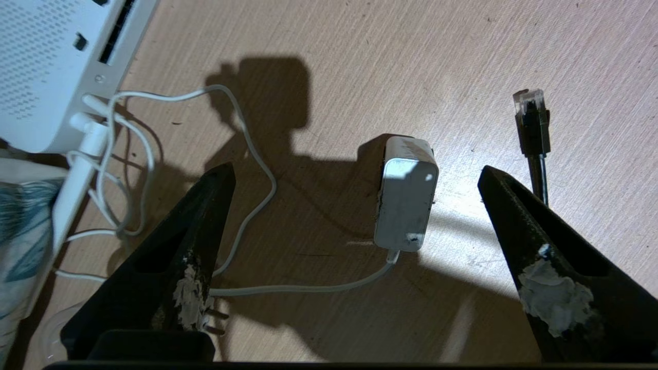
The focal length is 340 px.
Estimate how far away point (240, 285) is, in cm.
25.5
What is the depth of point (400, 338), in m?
0.247
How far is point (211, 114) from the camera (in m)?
0.249
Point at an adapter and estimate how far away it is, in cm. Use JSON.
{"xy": [405, 198], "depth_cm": 17.3}
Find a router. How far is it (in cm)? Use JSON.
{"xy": [46, 67], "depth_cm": 22.7}
